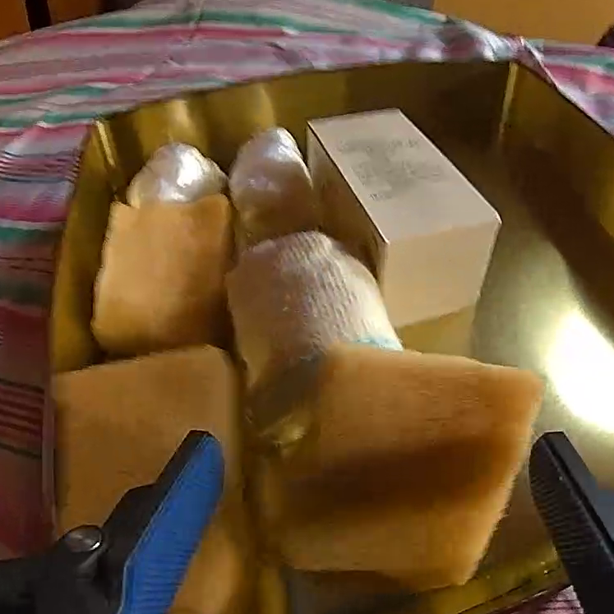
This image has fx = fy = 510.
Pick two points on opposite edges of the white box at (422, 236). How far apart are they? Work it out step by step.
Real size ≈ 11.0 cm
Edges: (336, 116), (471, 305)
Size in the image = √((471 - 336)² + (305 - 116)²) = 232 px
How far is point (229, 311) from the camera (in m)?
0.191
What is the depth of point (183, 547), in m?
0.086
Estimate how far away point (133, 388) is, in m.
0.135
